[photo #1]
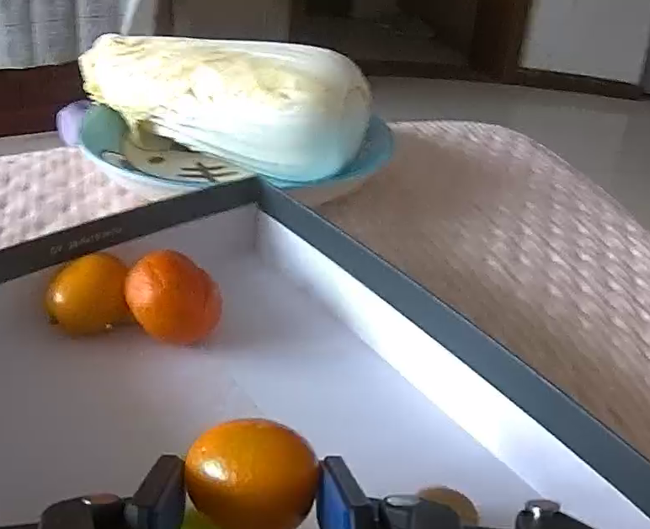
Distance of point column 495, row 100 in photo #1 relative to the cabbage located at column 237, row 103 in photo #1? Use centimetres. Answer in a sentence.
distance from the cabbage located at column 237, row 103 in photo #1 to point column 495, row 100 in photo #1 is roughly 222 cm

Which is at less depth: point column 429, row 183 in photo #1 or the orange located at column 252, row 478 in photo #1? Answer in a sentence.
In the depth comparison of point column 429, row 183 in photo #1 and the orange located at column 252, row 478 in photo #1, the closer one is the orange located at column 252, row 478 in photo #1.

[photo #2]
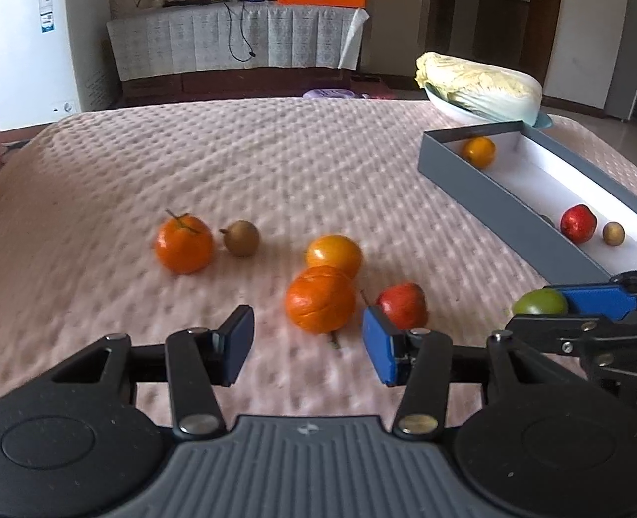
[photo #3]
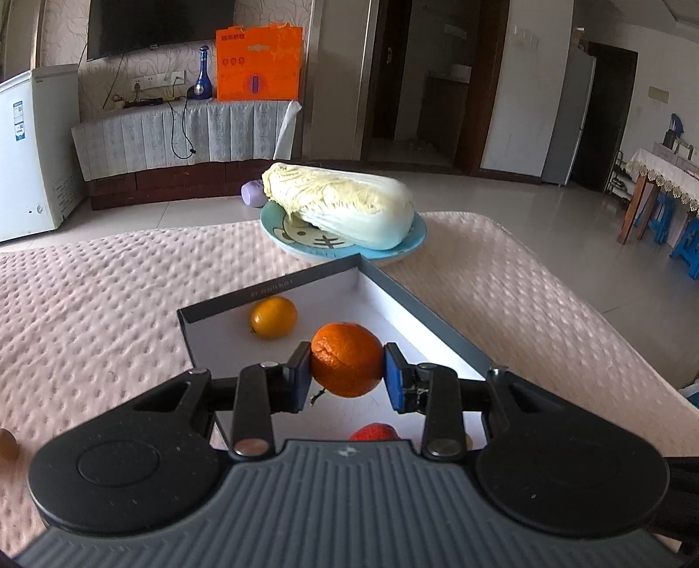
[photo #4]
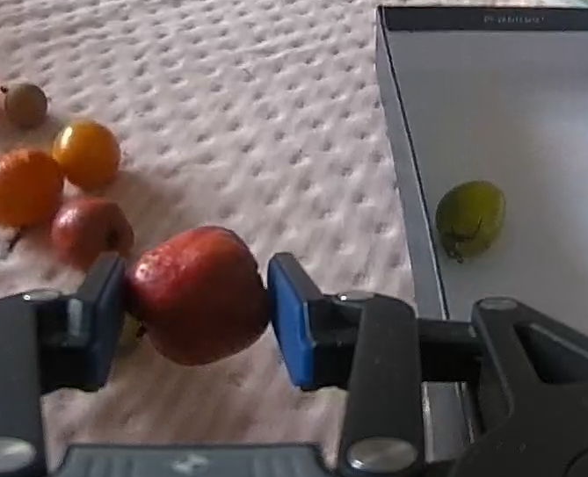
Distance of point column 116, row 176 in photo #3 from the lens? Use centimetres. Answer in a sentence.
The camera is separated from point column 116, row 176 in photo #3 by 133 cm.

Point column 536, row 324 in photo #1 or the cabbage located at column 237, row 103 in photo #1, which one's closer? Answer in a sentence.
For the cabbage located at column 237, row 103 in photo #1 versus point column 536, row 324 in photo #1, closer to the camera is point column 536, row 324 in photo #1.

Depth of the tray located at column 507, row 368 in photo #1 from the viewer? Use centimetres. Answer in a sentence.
In camera coordinates, the tray located at column 507, row 368 in photo #1 has a depth of 22 cm.

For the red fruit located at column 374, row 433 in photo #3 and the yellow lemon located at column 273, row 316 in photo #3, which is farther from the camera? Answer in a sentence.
Out of the red fruit located at column 374, row 433 in photo #3 and the yellow lemon located at column 273, row 316 in photo #3, the one further from the camera is the yellow lemon.

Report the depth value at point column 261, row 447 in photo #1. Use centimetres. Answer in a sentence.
In camera coordinates, point column 261, row 447 in photo #1 has a depth of 14 cm.

